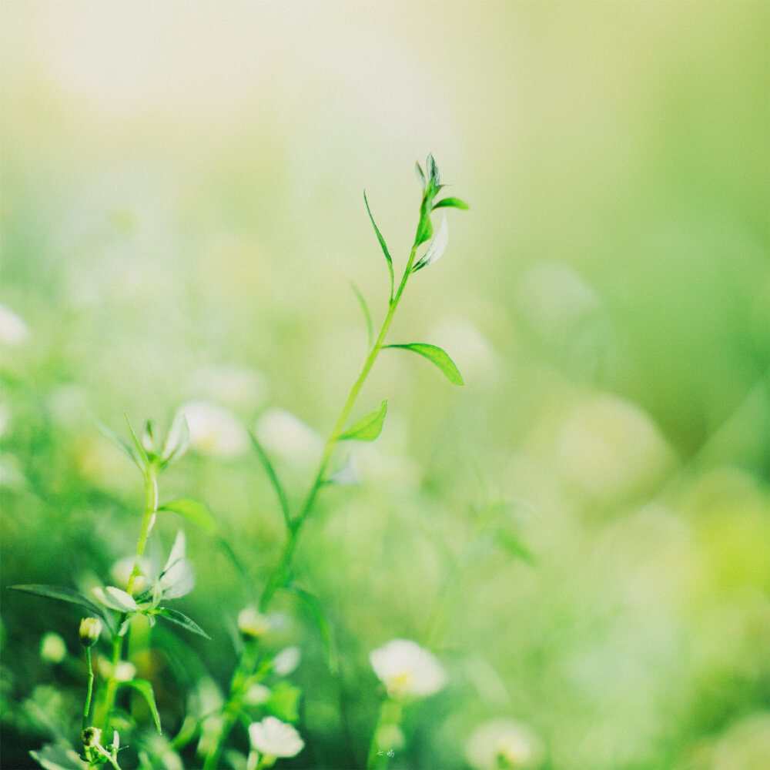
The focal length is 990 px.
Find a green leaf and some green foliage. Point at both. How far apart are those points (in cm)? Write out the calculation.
Green leaf: pixel (381, 244), depth: about 21.4 cm
Green foliage: pixel (435, 359), depth: about 22.1 cm
Gap across the image: about 2.7 cm
Depth gap = 22.1 - 21.4 = 0.7 cm
Straight-line distance = sqrt(gap across the image^2 + depth gap^2) = sqrt(2.7^2 + 0.7^2) = 2.8 cm
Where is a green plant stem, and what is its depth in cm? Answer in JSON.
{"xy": [330, 443], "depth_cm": 23.0}
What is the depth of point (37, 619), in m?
0.325
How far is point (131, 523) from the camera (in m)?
0.345
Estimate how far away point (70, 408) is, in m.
0.342
